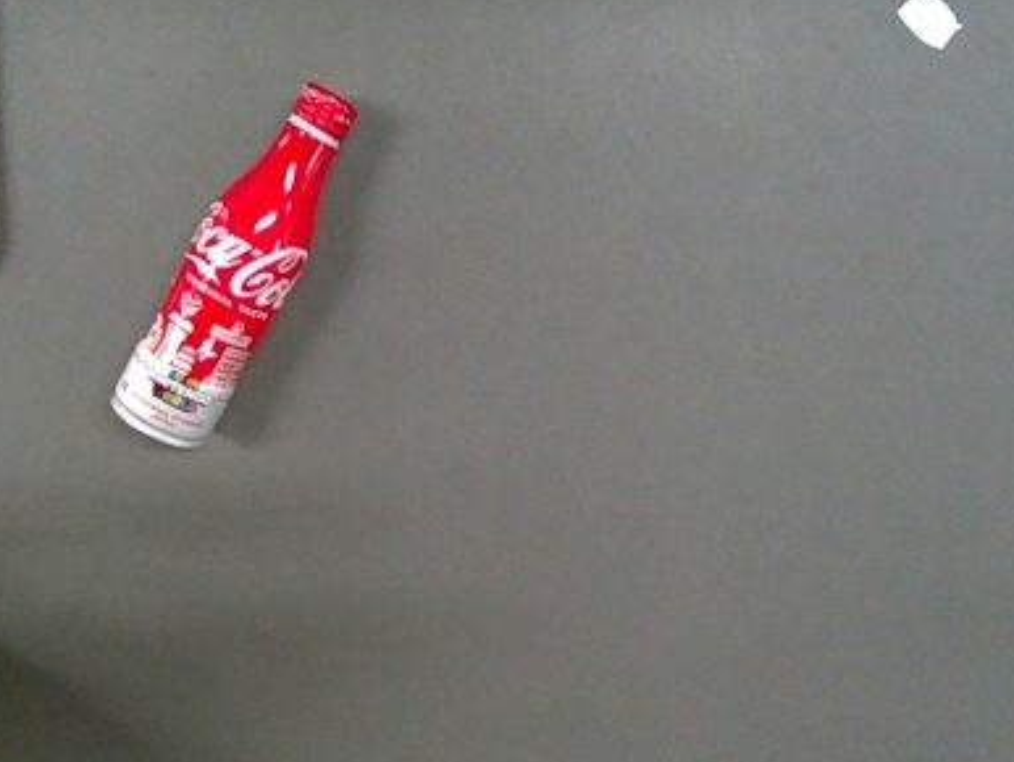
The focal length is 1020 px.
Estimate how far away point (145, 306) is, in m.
0.529
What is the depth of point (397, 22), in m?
0.495
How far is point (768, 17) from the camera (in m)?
0.489
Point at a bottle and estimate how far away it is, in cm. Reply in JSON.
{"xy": [248, 250], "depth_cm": 47.2}
